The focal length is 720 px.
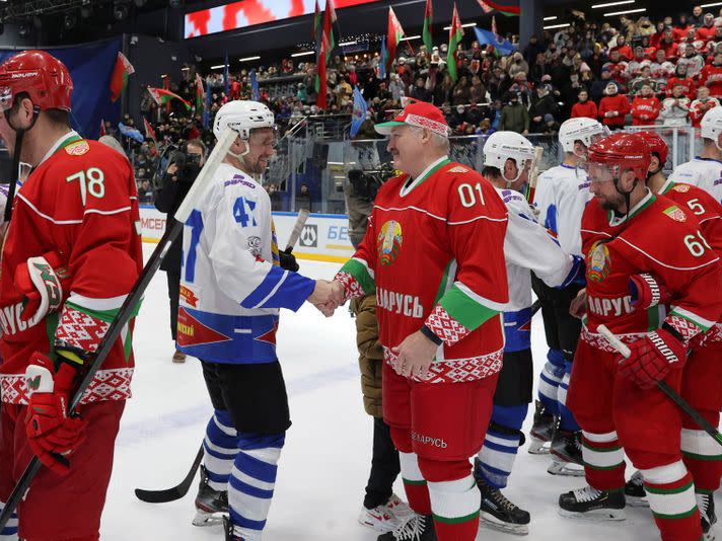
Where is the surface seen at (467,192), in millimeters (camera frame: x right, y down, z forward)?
(309, -224, 2089)

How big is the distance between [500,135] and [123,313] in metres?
2.08

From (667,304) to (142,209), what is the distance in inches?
469

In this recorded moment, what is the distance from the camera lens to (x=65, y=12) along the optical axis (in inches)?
935

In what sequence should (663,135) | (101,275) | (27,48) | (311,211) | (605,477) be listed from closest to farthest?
1. (101,275)
2. (605,477)
3. (663,135)
4. (311,211)
5. (27,48)

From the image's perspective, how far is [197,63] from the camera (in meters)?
24.1

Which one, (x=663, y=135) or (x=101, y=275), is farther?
(x=663, y=135)

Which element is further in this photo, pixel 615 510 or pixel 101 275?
pixel 615 510

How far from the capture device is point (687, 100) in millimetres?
9969

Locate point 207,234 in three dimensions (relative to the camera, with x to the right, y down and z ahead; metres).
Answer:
(-0.52, -0.12, 2.44)

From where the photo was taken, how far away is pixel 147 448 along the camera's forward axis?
3712mm

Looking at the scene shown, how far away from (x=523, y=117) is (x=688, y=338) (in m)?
9.26

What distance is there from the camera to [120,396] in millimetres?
1758

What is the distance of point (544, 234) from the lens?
2.69 metres

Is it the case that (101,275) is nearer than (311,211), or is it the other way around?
(101,275)

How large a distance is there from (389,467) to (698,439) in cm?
120

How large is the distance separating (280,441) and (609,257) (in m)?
1.32

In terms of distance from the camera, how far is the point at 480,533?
2873 mm

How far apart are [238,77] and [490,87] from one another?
12.3 metres

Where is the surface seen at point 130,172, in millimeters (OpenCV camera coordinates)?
(-573, -243, 1783)

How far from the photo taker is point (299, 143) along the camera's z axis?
10745 millimetres

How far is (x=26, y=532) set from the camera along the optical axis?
1.63 metres

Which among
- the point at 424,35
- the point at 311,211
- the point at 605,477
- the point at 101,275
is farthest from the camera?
the point at 424,35
